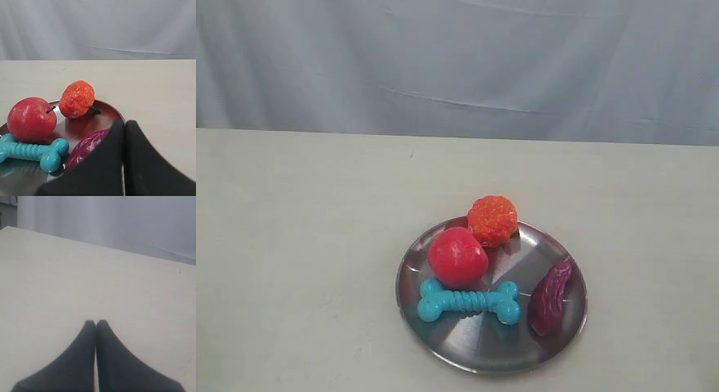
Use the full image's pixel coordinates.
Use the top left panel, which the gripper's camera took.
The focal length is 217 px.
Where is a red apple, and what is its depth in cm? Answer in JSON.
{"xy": [31, 118], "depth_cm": 37.6}
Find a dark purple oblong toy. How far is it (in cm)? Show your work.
Location: (87, 145)
Opposite edges: (66, 166), (102, 130)
Size in pixels = √((102 − 66)² + (166 − 130)²) = 51 px
Real size ≈ 8.2 cm
Distance from the camera = focal length × real size ÷ size in pixels = 217 × 8.2 ÷ 51 = 34.9 cm
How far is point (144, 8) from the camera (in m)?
0.909
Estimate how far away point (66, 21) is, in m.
0.972
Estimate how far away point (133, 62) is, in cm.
68.8
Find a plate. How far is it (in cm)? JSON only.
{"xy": [78, 126], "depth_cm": 43.6}
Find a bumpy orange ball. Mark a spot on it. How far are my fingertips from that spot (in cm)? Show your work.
Where the fingertips would meet: at (122, 142), depth ≈ 12.0 cm
Bumpy orange ball: at (77, 99), depth ≈ 42.5 cm
Ahead = object depth − fingertip depth = 42.5 − 12.0 = 30.5 cm
Right of the fingertips ≈ -8.5 cm
Down from the fingertips ≈ 0.2 cm
Total distance = √(ahead² + right² + down²) = √(30.5² + (-8.5)² + 0.2²) = 31.7 cm
